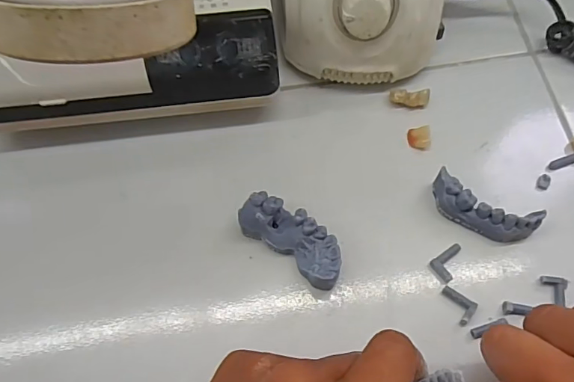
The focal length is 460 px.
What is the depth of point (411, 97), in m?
0.301
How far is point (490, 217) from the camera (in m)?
0.261
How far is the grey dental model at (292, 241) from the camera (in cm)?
26.4
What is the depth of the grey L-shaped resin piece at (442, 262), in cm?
26.8
